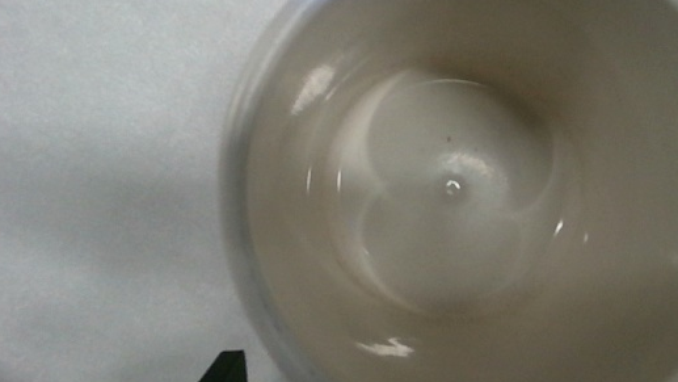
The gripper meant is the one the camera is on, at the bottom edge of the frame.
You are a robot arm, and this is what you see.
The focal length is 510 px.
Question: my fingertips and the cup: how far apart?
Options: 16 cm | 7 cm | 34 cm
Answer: 7 cm

